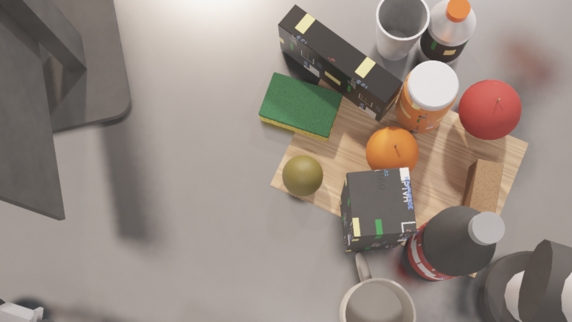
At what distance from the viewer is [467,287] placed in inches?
35.42

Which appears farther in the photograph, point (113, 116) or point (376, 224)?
point (113, 116)

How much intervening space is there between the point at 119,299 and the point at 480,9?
0.67 metres

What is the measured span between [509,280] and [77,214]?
598mm

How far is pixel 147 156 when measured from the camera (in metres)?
0.96

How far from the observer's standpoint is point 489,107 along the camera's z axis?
873 millimetres

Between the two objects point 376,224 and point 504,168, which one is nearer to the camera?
point 376,224

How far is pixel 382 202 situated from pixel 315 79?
30.2cm

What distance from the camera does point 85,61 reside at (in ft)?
3.21

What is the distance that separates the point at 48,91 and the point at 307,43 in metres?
0.39

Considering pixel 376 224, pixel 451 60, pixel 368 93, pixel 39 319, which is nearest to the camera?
pixel 376 224

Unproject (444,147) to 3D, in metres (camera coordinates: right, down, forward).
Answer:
(0.225, -0.019, 0.941)

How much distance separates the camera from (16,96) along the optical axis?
2.443 ft

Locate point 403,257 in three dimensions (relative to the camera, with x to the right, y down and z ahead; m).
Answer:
(0.161, 0.133, 0.911)

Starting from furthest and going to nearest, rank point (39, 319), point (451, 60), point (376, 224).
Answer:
point (451, 60) → point (39, 319) → point (376, 224)

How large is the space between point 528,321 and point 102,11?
0.73m

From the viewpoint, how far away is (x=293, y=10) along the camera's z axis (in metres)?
0.90

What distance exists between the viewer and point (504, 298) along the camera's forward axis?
0.86 m

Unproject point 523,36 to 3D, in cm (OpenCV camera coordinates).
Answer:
(34.9, -18.2, 97.4)

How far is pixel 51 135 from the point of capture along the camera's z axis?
2.736 feet

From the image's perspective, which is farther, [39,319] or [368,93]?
[368,93]

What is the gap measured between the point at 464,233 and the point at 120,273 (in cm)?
49.5

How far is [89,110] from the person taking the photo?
964mm
